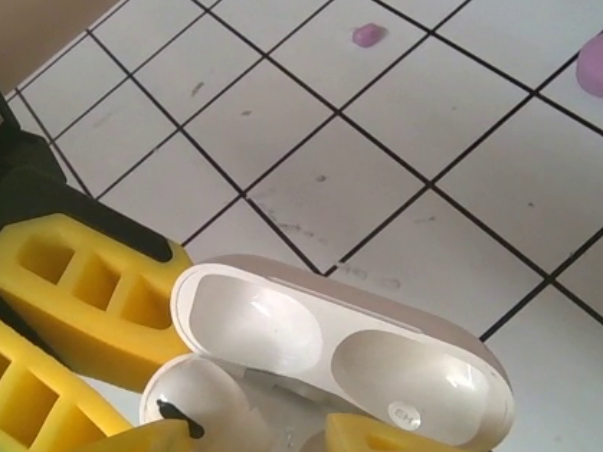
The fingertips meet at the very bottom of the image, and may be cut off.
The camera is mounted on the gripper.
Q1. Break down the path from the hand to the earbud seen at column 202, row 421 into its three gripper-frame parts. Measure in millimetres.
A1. 9 to the left, 3 up, 3 forward

